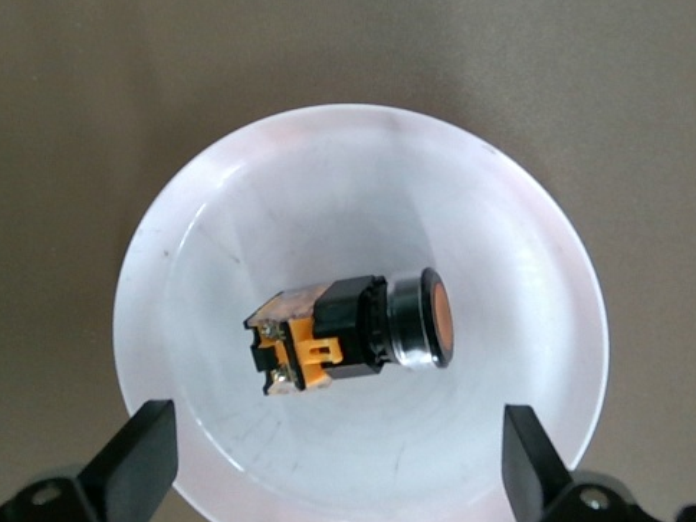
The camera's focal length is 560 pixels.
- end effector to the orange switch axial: 21 mm.
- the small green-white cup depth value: Small green-white cup not visible.
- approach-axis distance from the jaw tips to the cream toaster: Cream toaster not visible.
